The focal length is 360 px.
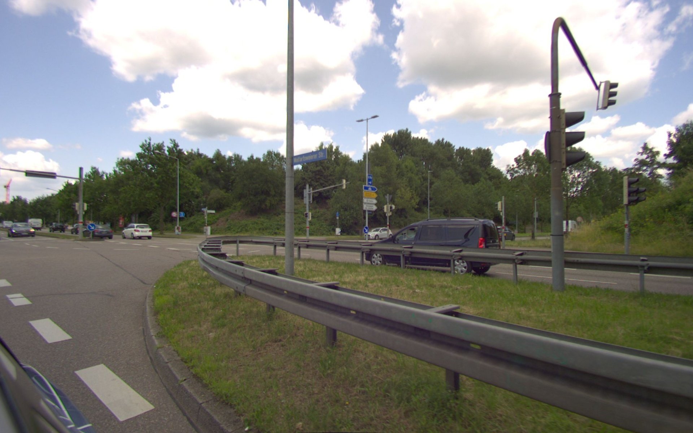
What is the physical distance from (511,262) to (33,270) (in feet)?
47.8

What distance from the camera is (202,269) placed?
31.0ft

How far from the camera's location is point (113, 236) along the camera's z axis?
112ft

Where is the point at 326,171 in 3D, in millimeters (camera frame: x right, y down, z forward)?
(-2597, -7353, 61761)

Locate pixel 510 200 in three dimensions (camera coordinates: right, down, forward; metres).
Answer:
(35.96, -3.08, 76.23)

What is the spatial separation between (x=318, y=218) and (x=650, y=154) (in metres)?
40.7

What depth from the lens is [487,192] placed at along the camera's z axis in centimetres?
6834

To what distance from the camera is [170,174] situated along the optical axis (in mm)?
45433

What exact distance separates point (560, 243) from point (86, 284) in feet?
35.0

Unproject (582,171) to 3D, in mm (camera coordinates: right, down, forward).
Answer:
(24320, -4279, 36375)

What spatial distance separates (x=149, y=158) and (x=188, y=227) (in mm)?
15418

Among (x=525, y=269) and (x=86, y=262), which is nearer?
(x=525, y=269)

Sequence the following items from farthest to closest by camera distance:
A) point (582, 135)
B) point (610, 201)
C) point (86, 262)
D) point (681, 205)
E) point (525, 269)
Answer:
point (610, 201), point (681, 205), point (86, 262), point (525, 269), point (582, 135)

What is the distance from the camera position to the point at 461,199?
196 feet

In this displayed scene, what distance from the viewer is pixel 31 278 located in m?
10.2

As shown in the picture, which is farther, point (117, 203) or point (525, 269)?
point (117, 203)

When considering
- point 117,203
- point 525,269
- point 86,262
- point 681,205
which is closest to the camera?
point 525,269

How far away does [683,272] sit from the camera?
584 centimetres

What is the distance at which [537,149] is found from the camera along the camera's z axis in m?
30.9

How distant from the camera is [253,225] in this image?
51876 mm

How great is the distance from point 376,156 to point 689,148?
1618 inches

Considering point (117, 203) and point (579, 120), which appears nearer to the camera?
point (579, 120)

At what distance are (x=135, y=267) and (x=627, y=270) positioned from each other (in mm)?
13500
